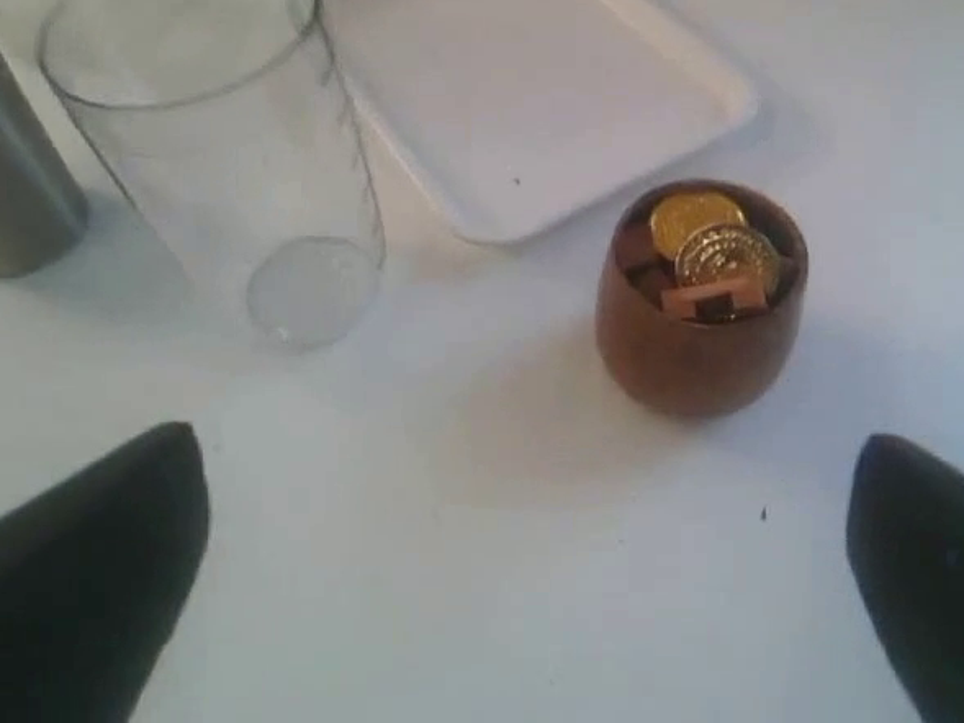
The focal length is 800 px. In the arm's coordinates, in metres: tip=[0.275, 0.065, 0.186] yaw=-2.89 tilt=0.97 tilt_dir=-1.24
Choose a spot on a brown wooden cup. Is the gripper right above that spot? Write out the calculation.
Brown wooden cup: at (704, 303)
Going straight down, the gripper lands at: (570, 707)
Offset right in the picture ≈ 0.049 m
Offset up in the picture ≈ 0.109 m
Picture right, in the arm's axes = (cos(yaw), sin(yaw)) = (cos(-2.89), sin(-2.89)) = (-0.969, -0.249)
Picture up, in the arm's axes = (-sin(yaw), cos(yaw)) = (0.249, -0.969)
Move = offset right × picture right + offset up × picture up = 0.049 × (-0.969, -0.249) + 0.109 × (0.249, -0.969) = (-0.020, -0.118) m
New position = tip + move = (0.275, 0.065) + (-0.020, -0.118) = (0.255, -0.053) m
Length of the move = √((-0.020)² + (-0.118)²) = 0.120 m
Lined up (within 0.02 m)? 0.120 ≥ 0.02, so no
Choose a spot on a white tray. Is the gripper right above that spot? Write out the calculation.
White tray: at (524, 85)
Going straight down, the gripper lands at: (570, 707)
Offset right in the picture ≈ -0.018 m
Offset up in the picture ≈ 0.306 m
Picture right, in the arm's axes = (cos(yaw), sin(yaw)) = (cos(-2.89), sin(-2.89)) = (-0.969, -0.249)
Picture up, in the arm's axes = (-sin(yaw), cos(yaw)) = (0.249, -0.969)
Move = offset right × picture right + offset up × picture up = -0.018 × (-0.969, -0.249) + 0.306 × (0.249, -0.969) = (0.094, -0.292) m
New position = tip + move = (0.275, 0.065) + (0.094, -0.292) = (0.369, -0.227) m
Length of the move = √(0.094² + (-0.292)²) = 0.307 m
Lined up (within 0.02 m)? 0.307 ≥ 0.02, so no
